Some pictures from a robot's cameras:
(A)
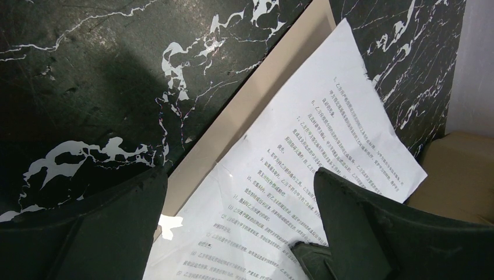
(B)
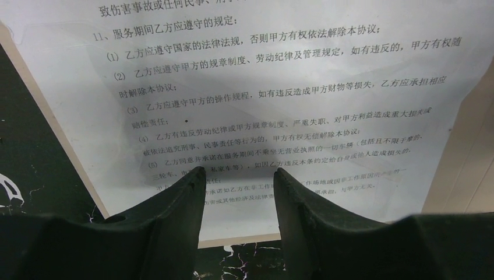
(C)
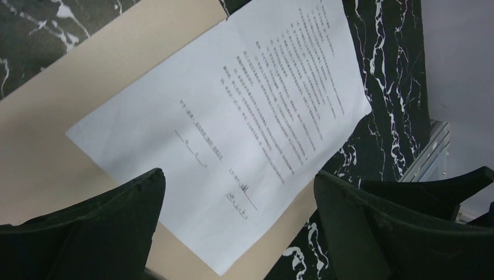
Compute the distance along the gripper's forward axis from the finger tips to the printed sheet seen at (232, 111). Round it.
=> 0.09 metres
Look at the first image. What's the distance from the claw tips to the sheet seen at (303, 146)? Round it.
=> 0.10 metres
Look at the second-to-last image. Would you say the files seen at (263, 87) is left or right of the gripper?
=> right
